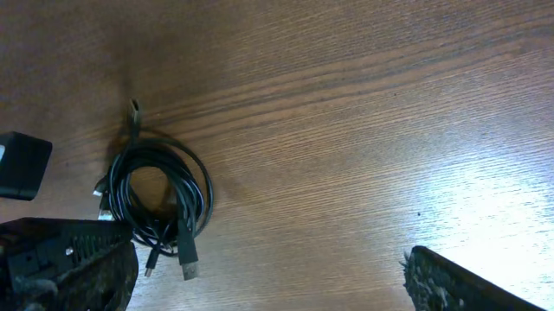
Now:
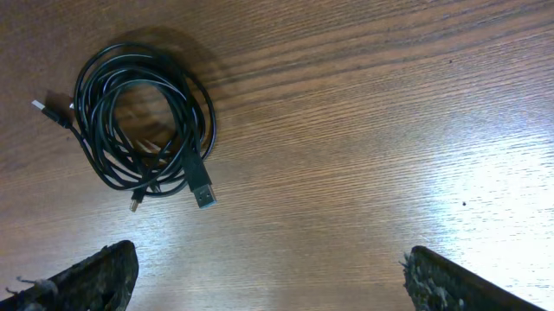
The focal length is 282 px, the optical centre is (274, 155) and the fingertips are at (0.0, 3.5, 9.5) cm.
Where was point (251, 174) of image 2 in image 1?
[234, 193]
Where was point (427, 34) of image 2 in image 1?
[374, 73]
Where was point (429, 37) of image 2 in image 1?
[376, 75]
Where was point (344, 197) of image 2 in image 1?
[316, 211]
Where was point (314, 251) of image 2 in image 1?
[292, 264]
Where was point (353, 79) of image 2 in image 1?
[318, 109]
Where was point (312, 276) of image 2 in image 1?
[291, 289]
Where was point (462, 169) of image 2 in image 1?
[414, 183]
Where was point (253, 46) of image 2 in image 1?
[234, 83]
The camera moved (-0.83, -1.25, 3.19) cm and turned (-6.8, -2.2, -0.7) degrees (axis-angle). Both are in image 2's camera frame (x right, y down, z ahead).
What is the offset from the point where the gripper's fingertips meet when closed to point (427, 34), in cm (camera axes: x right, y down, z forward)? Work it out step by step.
Same point in image 1: (374, 73)
Lens distortion: small
Corrected for the turn = (374, 73) rotated by (6.8, 2.2, 0.7) degrees = (392, 35)
Disparity in x = 392 - 427 = -35 px
Pixels from centre = 392 - 274 = 118 px
Depth = (focal length * move right - pixels from centre * move ahead) / disparity = (282 * (-0.83) - 118 * 3.19) / (-35) = (-234.06 - 376.42) / (-35) = -610.48 / (-35) = 17.4 cm
Right of the camera = (x - centre x) * depth / focal length = (427 - 274) * 17.4 / 282 = 9.4 cm
Down from the camera = (y - centre y) * depth / focal length = (34 - 155) * 17.4 / 282 = -7.5 cm
Offset = (right, down, depth) - fingertips = (9.4, -7.5, 17.4) - (0.0, 3.5, 9.5) = (9.4, -11.0, 7.9) cm
If I closed now, would that point be between the fingertips? no
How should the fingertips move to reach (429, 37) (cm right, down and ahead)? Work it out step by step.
Same point in image 1: (376, 75)
Lens distortion: small
Corrected for the turn = (376, 75) rotated by (6.8, 2.2, 0.7) degrees = (394, 37)
Disparity in x = 394 - 429 = -35 px
Pixels from centre = 394 - 274 = 120 px
Depth = (focal length * move right - pixels from centre * move ahead) / disparity = (282 * (-0.83) - 120 * 3.19) / (-35) = (-234.06 - 382.8) / (-35) = -616.86 / (-35) = 17.6 cm
Right of the camera = (x - centre x) * depth / focal length = (429 - 274) * 17.6 / 282 = 9.7 cm
Down from the camera = (y - centre y) * depth / focal length = (37 - 155) * 17.6 / 282 = -7.4 cm
Offset = (right, down, depth) - fingertips = (9.7, -7.4, 17.6) - (0.0, 3.5, 9.5) = (9.7, -10.9, 8.1) cm
If I closed now, would that point be between the fingertips? no
